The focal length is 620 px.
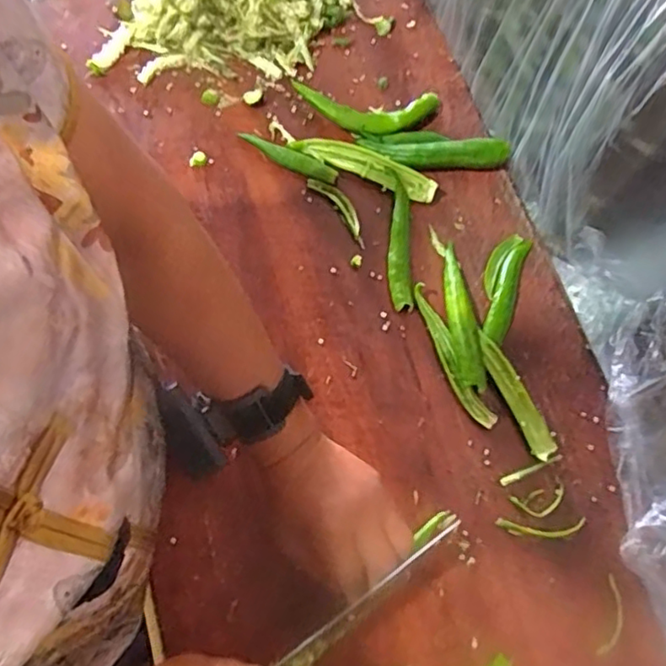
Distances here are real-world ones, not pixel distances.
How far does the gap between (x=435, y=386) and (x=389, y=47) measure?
34.2cm

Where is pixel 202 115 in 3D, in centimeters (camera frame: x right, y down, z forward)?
(-12.2, -20.4, 58.1)

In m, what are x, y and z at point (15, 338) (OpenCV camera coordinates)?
(-0.119, 0.002, 0.233)

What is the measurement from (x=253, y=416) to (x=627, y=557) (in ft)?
0.999

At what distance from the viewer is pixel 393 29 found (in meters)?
0.617

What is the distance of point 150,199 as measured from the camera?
347 mm

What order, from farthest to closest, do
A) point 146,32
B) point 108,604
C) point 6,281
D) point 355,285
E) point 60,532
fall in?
point 146,32
point 355,285
point 108,604
point 60,532
point 6,281

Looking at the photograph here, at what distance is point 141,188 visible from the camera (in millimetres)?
344

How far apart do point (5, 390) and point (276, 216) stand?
346mm

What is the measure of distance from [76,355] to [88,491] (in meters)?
0.063

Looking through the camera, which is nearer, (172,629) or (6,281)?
(6,281)

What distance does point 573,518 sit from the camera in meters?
0.482

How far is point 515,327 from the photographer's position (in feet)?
1.734

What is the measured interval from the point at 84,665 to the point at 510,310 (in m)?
0.406

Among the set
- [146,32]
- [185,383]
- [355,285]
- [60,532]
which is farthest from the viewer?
[146,32]

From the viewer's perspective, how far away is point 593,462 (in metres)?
0.498

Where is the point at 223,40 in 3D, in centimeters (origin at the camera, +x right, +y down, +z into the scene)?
(-10.5, -28.1, 59.7)

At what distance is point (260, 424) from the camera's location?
0.428m

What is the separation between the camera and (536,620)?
45.4 centimetres

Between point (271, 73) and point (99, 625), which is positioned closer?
point (99, 625)

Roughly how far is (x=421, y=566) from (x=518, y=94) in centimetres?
40.5

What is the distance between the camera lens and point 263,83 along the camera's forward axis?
0.590 m

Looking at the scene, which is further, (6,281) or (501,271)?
(501,271)
